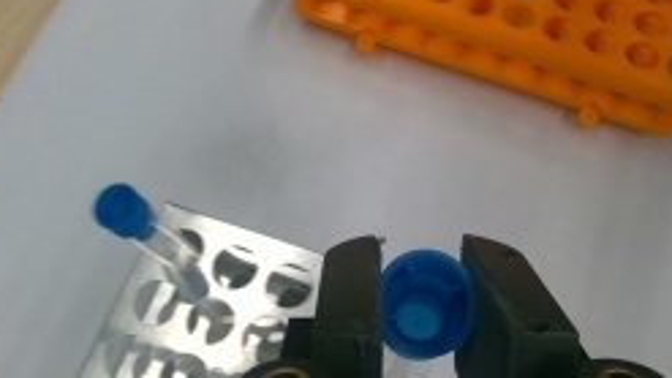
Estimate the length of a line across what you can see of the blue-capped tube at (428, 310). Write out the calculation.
Actual size ≈ 1.7 cm
Endpoints: (428, 251), (428, 357)
Apparent size = 357 − 251 = 106 px
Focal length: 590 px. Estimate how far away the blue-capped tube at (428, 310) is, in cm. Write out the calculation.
Distance from the camera = focal length × actual size ÷ apparent size = 590 × 1.7 ÷ 106 = 9.5 cm
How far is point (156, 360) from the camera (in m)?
0.22
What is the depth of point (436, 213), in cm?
32.6
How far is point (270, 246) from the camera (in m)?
0.24
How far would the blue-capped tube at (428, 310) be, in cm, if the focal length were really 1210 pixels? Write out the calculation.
Distance from the camera = focal length × actual size ÷ apparent size = 1210 × 1.7 ÷ 106 = 19.4 cm
